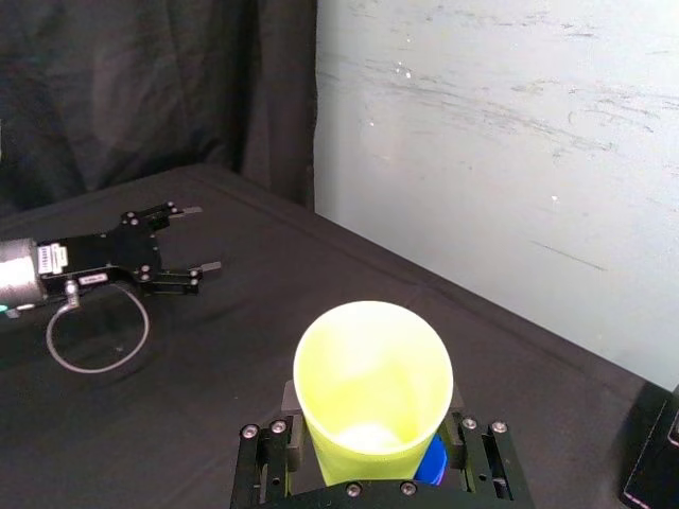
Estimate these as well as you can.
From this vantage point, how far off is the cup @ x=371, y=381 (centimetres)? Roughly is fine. 18 cm.
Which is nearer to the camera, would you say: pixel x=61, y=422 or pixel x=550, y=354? Pixel x=61, y=422.
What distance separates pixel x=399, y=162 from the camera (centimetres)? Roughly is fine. 88 cm.
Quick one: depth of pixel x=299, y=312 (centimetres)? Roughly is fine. 50 cm.
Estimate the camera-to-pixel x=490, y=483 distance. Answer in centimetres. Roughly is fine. 14 cm.
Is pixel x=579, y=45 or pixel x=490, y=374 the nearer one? Pixel x=490, y=374.
